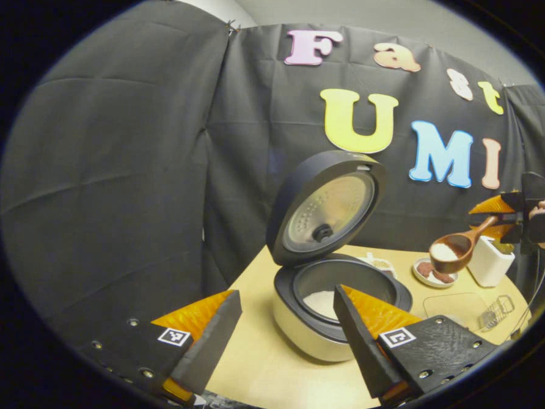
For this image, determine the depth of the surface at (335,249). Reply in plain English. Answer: Along the camera's viewing axis, the surface at (335,249) is 47.6 centimeters out.
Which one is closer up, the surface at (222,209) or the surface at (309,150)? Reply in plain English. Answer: Of the surface at (222,209) and the surface at (309,150), the camera is closer to the surface at (309,150).
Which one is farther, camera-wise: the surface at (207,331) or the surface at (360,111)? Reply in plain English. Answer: Of the surface at (207,331) and the surface at (360,111), the one farther from the camera is the surface at (360,111).
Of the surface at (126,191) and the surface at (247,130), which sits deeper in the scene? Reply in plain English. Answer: Checking the surface at (126,191) against the surface at (247,130), the farther from the camera turns out to be the surface at (247,130).
